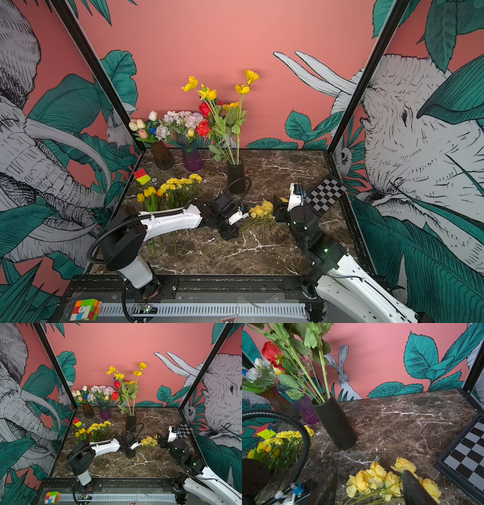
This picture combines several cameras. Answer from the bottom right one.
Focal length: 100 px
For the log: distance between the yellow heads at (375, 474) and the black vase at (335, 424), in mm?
approximately 188 mm
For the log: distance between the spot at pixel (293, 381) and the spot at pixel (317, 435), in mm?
approximately 287 mm
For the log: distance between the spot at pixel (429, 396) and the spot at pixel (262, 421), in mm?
approximately 1027 mm
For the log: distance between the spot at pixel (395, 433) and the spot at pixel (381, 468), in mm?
approximately 171 mm
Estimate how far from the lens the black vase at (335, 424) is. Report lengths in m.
approximately 0.34 m
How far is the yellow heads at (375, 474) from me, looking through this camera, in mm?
approximately 280 mm
